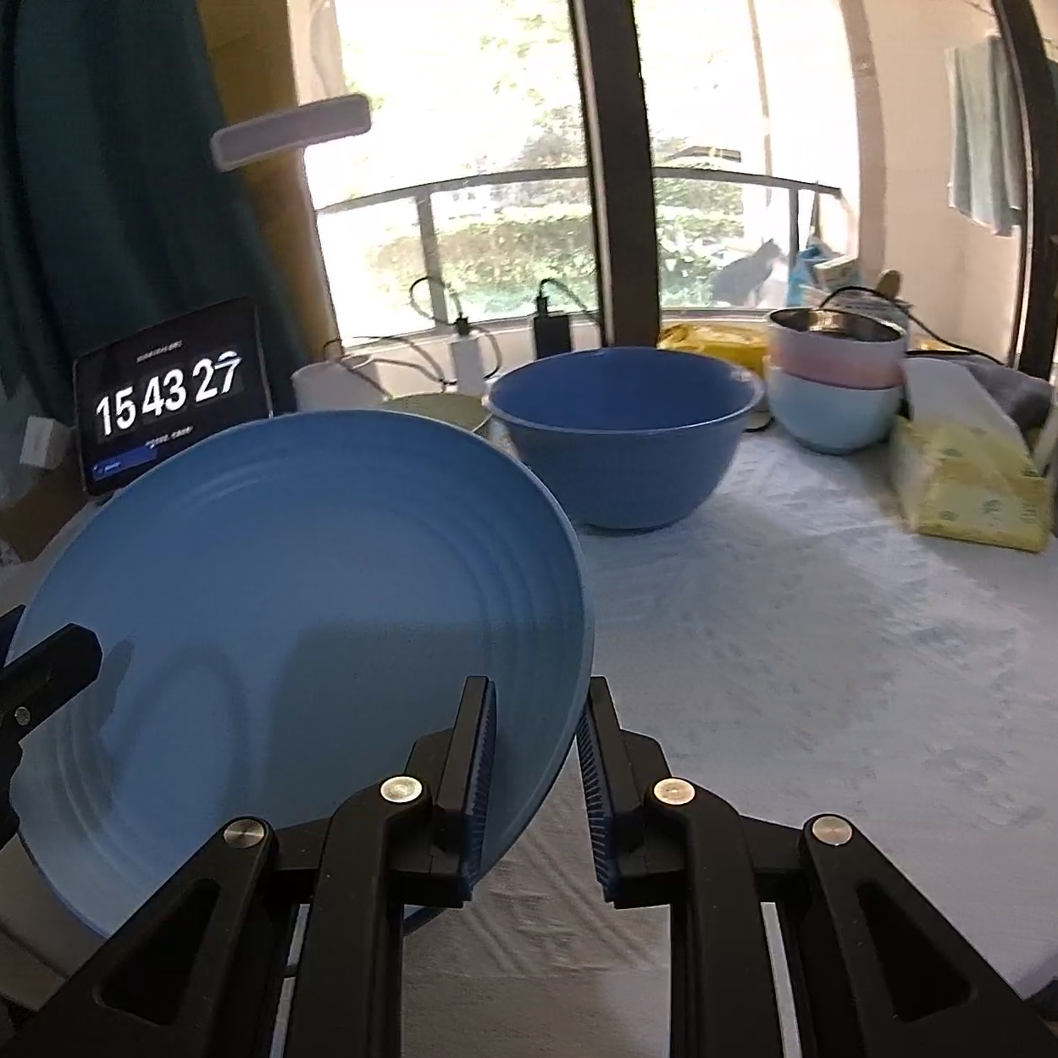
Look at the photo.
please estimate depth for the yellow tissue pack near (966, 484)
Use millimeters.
241 mm
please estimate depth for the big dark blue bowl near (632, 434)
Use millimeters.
229 mm
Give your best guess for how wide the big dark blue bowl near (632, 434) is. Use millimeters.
118 mm
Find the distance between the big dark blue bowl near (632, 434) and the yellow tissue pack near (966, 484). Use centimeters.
22.6 cm
